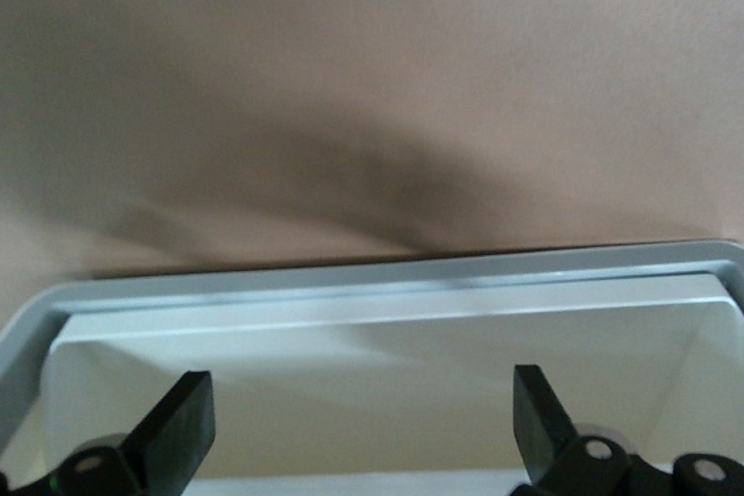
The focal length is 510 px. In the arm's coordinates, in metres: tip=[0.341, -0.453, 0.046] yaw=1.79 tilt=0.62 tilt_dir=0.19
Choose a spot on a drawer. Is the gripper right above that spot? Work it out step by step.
Drawer: pixel (410, 345)
Going straight down, the gripper lands at: (371, 315)
Error right in the picture ≈ 0.015 m
Error up in the picture ≈ -0.018 m
Picture right, in the arm's axes = (cos(yaw), sin(yaw)) = (cos(1.79), sin(1.79)) = (-0.217, 0.976)
Picture up, in the arm's axes = (-sin(yaw), cos(yaw)) = (-0.976, -0.217)
Move = error right × picture right + error up × picture up = 0.015 × (-0.217, 0.976) + (-0.018) × (-0.976, -0.217) = (0.014, 0.019) m
Target = tip + move = (0.341, -0.453) + (0.014, 0.019) = (0.355, -0.434) m
Distance to move = √(0.014² + 0.019²) = 0.024 m
Lined up (within 0.02 m)? 0.024 ≥ 0.02, so no
